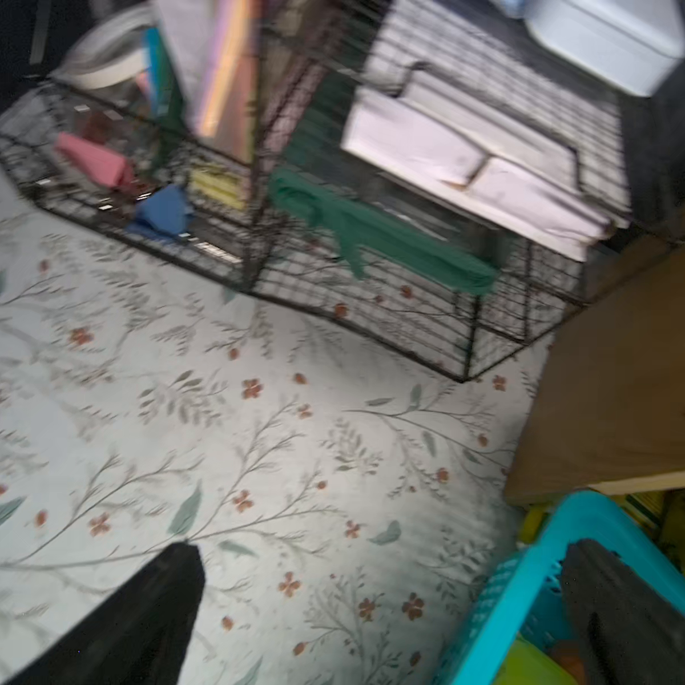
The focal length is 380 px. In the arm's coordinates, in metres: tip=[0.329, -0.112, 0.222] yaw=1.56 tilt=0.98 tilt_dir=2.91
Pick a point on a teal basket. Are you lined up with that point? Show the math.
Teal basket: at (520, 605)
Spot straight below the gripper: (287, 555)
Error right in the picture ≈ 0.107 m
Error up in the picture ≈ -0.022 m
Picture right, in the arm's axes = (cos(yaw), sin(yaw)) = (cos(1.56), sin(1.56)) = (0.011, 1.000)
Picture up, in the arm's axes = (-sin(yaw), cos(yaw)) = (-1.000, 0.011)
Move = error right * picture right + error up * picture up = 0.107 * (0.011, 1.000) + (-0.022) * (-1.000, 0.011) = (0.023, 0.107) m
New position = tip + move = (0.329, -0.112) + (0.023, 0.107) = (0.352, -0.005) m
Distance to move = sqrt(0.023^2 + 0.107^2) = 0.109 m
Lined up (within 0.02 m)? 0.109 >= 0.02, so no
